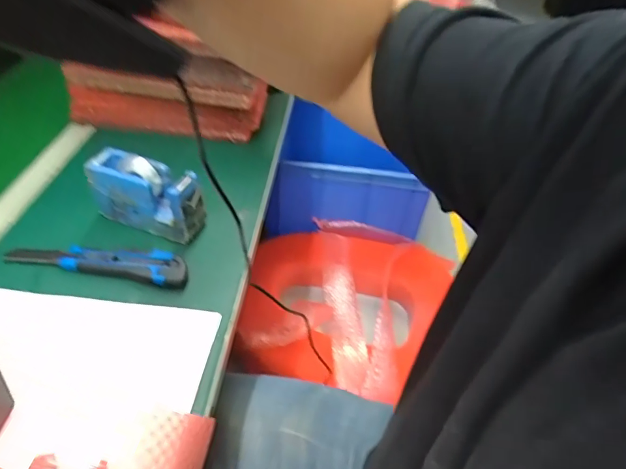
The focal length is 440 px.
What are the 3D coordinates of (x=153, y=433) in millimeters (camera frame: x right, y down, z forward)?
(-106, 133, 290)

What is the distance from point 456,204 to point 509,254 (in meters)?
0.067

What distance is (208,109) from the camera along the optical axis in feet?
2.190

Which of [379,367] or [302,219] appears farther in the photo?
[302,219]

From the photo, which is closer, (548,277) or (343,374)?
(548,277)

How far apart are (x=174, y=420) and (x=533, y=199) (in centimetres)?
27.7

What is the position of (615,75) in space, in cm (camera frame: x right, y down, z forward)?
(13.6, -7.1, 19.6)

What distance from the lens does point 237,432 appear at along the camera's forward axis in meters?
0.537

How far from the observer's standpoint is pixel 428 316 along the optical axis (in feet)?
4.099

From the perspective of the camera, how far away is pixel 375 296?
140.3 cm

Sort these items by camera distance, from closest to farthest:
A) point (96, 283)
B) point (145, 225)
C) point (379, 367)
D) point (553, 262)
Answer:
point (553, 262) < point (96, 283) < point (145, 225) < point (379, 367)

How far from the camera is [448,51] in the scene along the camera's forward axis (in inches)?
10.03

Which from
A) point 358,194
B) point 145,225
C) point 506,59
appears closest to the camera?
point 506,59

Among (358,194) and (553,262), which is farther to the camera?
(358,194)

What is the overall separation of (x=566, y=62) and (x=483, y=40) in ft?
0.166

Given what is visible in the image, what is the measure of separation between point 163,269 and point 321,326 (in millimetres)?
773

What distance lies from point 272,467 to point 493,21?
48.5 centimetres

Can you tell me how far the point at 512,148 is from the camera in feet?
0.764

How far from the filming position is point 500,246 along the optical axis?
0.238 m

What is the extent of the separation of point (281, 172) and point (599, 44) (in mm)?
1127

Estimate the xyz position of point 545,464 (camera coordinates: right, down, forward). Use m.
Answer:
(0.097, 0.096, 0.181)

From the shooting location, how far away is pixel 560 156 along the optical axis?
0.210m

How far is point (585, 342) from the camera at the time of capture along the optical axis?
0.603 feet
